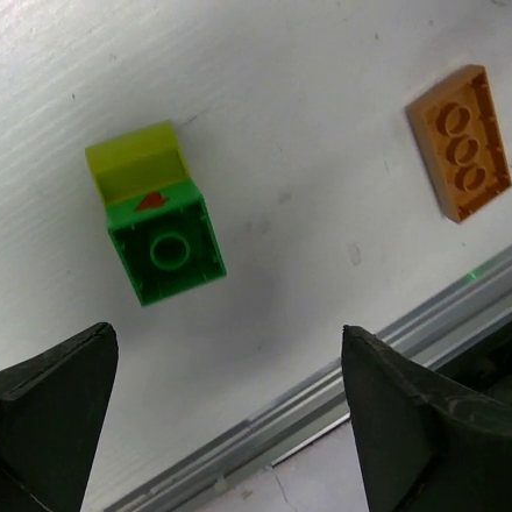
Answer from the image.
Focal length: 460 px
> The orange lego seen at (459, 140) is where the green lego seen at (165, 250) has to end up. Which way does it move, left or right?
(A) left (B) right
B
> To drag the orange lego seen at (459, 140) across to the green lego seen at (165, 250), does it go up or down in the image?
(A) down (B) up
A
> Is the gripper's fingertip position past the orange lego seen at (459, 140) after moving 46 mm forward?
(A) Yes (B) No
B
